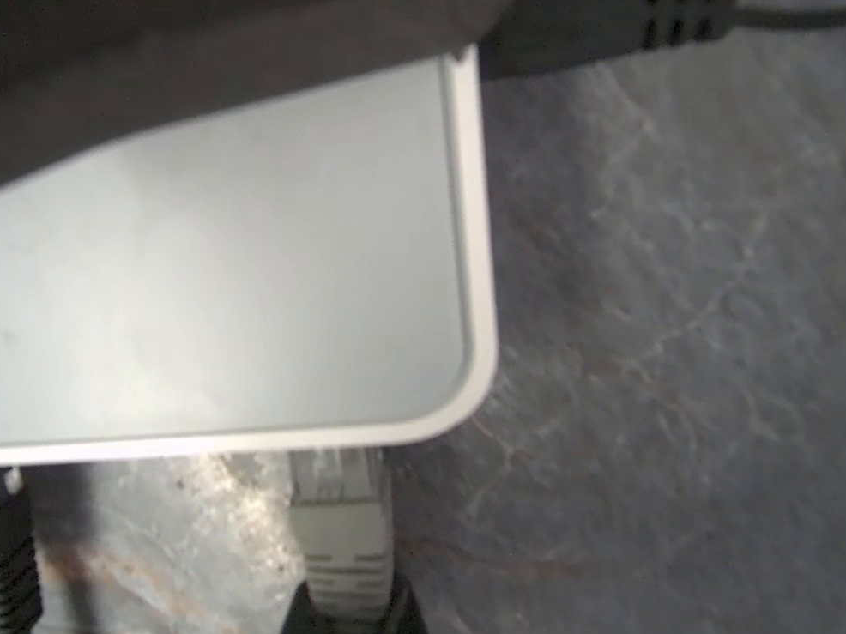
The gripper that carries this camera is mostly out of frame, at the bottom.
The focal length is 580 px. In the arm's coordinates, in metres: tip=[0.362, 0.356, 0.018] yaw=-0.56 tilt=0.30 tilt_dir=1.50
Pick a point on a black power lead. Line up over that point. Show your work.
Black power lead: pixel (620, 24)
Spot straight below the gripper: (342, 591)
Offset right in the image ≈ 0.034 m
Offset up in the image ≈ 0.083 m
Image right, in the arm's axes = (cos(yaw), sin(yaw)) = (cos(-0.56), sin(-0.56)) = (0.847, -0.531)
Image up, in the arm's axes = (-sin(yaw), cos(yaw)) = (0.531, 0.847)
Move = offset right × image right + offset up × image up = 0.034 × (0.847, -0.531) + 0.083 × (0.531, 0.847) = (0.073, 0.052) m
New position = tip + move = (0.362, 0.356) + (0.073, 0.052) = (0.435, 0.408) m
Length of the move = √(0.073² + 0.052²) = 0.090 m
Lined up to begin with (within 0.02 m)? 0.090 ≥ 0.02, so no
